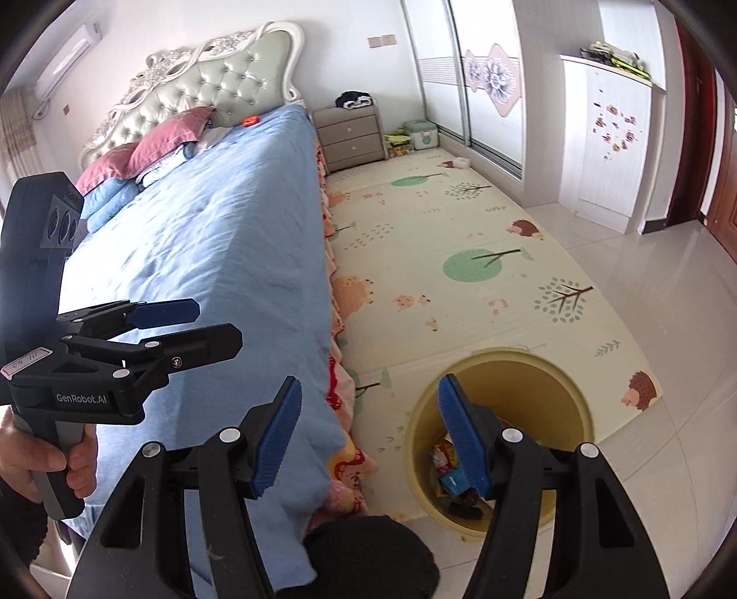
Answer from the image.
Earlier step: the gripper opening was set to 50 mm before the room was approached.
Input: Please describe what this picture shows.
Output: The picture shows a bedroom with a large bed, a patterned floor mat and a round bin, viewed from a gripper while a hand holds another gripper at the left.
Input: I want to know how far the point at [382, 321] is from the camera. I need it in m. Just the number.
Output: 0.834
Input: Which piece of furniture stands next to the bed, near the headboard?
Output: A grey nightstand with drawers stands next to the bed.
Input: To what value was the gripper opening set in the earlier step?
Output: The gripper opening was set to 50 mm.
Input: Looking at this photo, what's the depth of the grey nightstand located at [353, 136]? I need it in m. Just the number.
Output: 1.555
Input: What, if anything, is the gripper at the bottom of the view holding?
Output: Nothing
